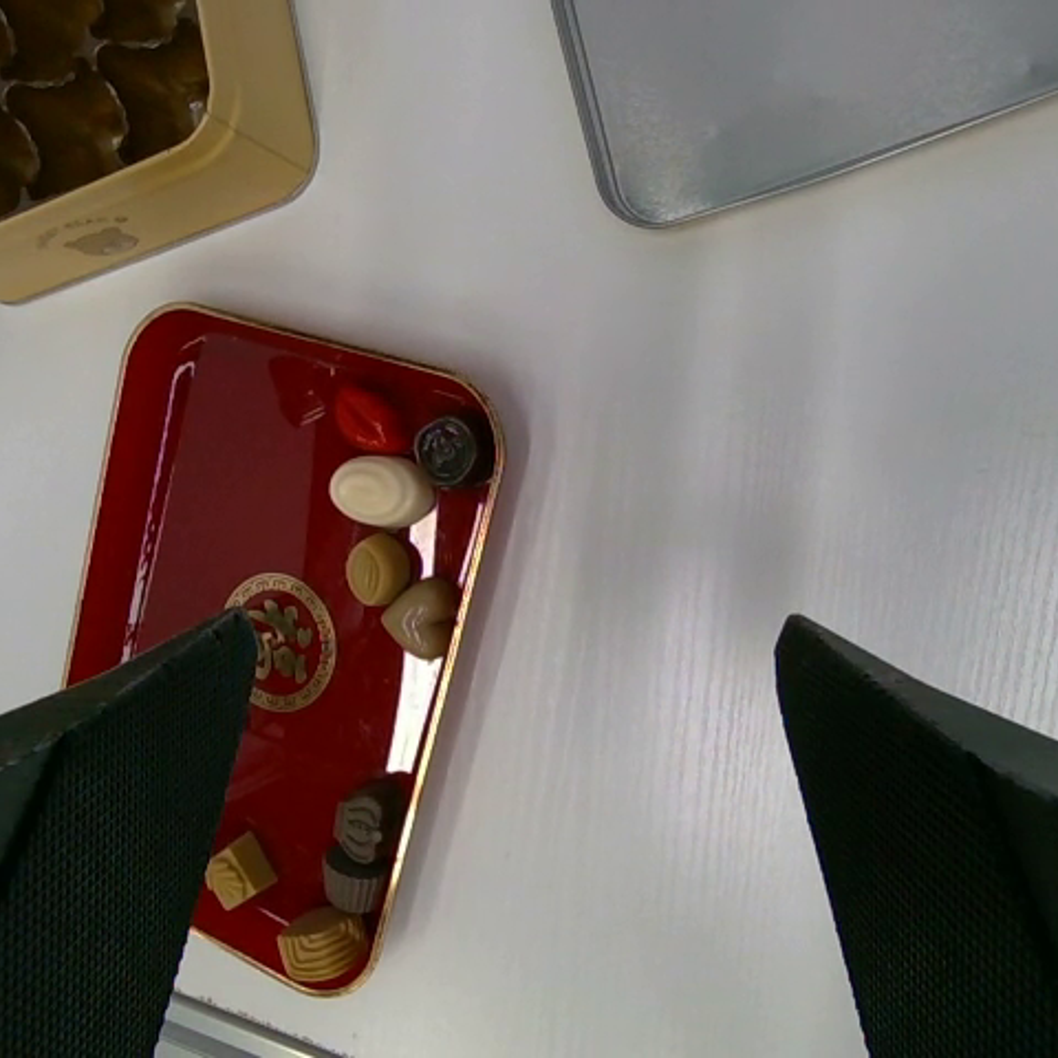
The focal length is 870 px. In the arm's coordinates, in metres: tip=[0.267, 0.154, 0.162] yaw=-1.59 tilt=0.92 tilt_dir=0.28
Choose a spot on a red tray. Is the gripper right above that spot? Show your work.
Red tray: pixel (212, 519)
Spot straight below the gripper: (681, 577)
Gap right in the picture ≈ -0.188 m
Gap up in the picture ≈ 0.018 m
Picture right, in the arm's axes = (cos(yaw), sin(yaw)) = (cos(-1.59), sin(-1.59)) = (-0.019, -1.000)
Picture up, in the arm's axes = (-sin(yaw), cos(yaw)) = (1.000, -0.019)
Move = gap right × picture right + gap up × picture up = -0.188 × (-0.019, -1.000) + 0.018 × (1.000, -0.019) = (0.022, 0.188) m
Target = tip + move = (0.267, 0.154) + (0.022, 0.188) = (0.289, 0.342) m
Length of the move = √(0.022² + 0.188²) = 0.189 m
Lined up (within 0.02 m)? 0.189 ≥ 0.02, so no
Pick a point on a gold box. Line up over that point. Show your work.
Gold box: pixel (247, 159)
Spot straight below the gripper: (681, 577)
Gap right in the picture ≈ -0.142 m
Gap up in the picture ≈ 0.142 m
Picture right, in the arm's axes = (cos(yaw), sin(yaw)) = (cos(-1.59), sin(-1.59)) = (-0.019, -1.000)
Picture up, in the arm's axes = (-sin(yaw), cos(yaw)) = (1.000, -0.019)
Move = gap right × picture right + gap up × picture up = -0.142 × (-0.019, -1.000) + 0.142 × (1.000, -0.019) = (0.145, 0.139) m
Target = tip + move = (0.267, 0.154) + (0.145, 0.139) = (0.412, 0.293) m
Length of the move = √(0.145² + 0.139²) = 0.201 m
Lined up to begin with (within 0.02 m)? 0.201 ≥ 0.02, so no
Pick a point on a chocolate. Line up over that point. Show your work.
Chocolate: pixel (355, 887)
Spot straight below the gripper: (681, 577)
Gap right in the picture ≈ -0.114 m
Gap up in the picture ≈ -0.115 m
Picture right, in the arm's axes = (cos(yaw), sin(yaw)) = (cos(-1.59), sin(-1.59)) = (-0.019, -1.000)
Picture up, in the arm's axes = (-sin(yaw), cos(yaw)) = (1.000, -0.019)
Move = gap right × picture right + gap up × picture up = -0.114 × (-0.019, -1.000) + (-0.115) × (1.000, -0.019) = (-0.113, 0.116) m
Target = tip + move = (0.267, 0.154) + (-0.113, 0.116) = (0.154, 0.270) m
Length of the move = √((-0.113)² + 0.116²) = 0.162 m
Lined up to begin with (within 0.02 m)? 0.162 ≥ 0.02, so no
